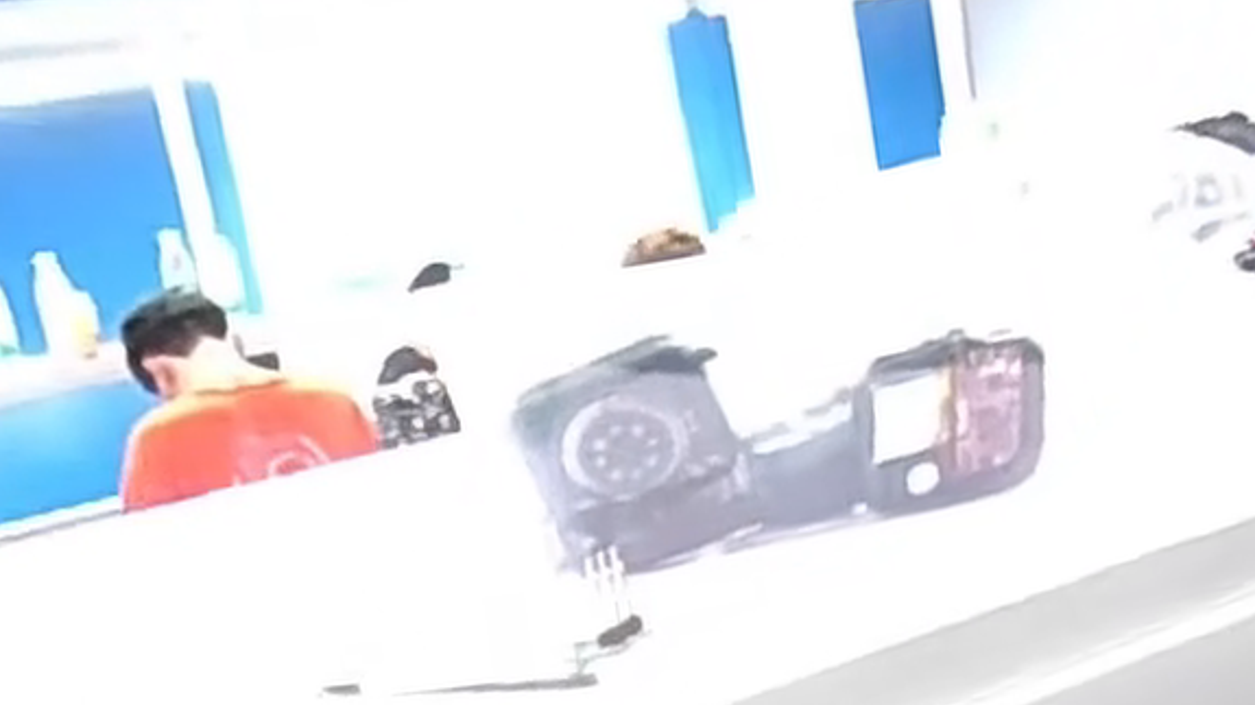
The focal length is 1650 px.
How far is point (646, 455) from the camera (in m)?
0.337
